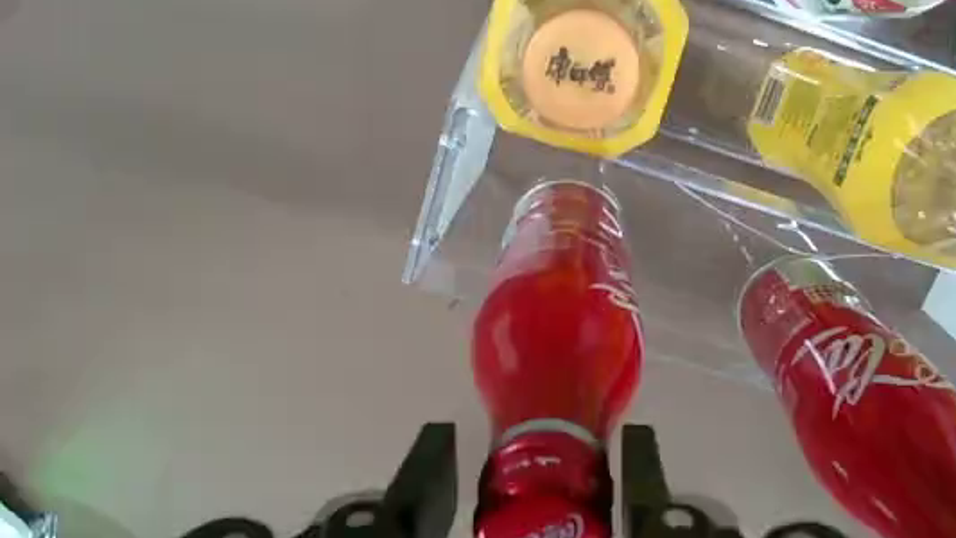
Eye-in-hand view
The forward offset of the red bottle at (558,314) from the gripper's fingertips along the gripper's pointing direction is 1.0 in.
Before approaching the red bottle, the arm must first move 0.1 in to the right and 1.1 in up.
